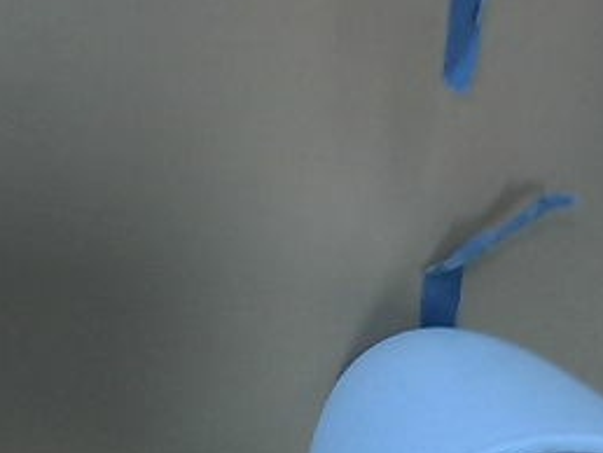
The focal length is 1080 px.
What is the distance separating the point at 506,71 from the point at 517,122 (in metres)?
0.013

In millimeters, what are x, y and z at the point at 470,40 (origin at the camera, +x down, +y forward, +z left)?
(-45, 263, -41)

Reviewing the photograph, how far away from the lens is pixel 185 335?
0.271 metres

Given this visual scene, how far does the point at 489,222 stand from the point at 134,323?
0.302ft

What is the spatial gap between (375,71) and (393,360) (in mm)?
70

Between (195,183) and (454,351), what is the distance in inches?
2.95

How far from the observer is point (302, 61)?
0.854 ft

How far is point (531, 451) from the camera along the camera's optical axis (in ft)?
0.575

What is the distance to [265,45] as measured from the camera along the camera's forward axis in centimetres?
25.9

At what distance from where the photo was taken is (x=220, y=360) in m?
0.273

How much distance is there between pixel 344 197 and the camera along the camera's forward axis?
26.8 cm

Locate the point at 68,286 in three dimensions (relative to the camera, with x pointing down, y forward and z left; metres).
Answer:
(0.014, 0.266, 0.057)

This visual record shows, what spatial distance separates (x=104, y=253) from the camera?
0.871ft

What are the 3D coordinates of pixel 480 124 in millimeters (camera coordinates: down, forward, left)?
(-25, 267, -44)

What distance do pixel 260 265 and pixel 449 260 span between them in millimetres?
48

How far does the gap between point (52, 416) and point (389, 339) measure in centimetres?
8.6

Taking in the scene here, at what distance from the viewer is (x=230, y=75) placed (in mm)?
260

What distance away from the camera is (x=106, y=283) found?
267 mm
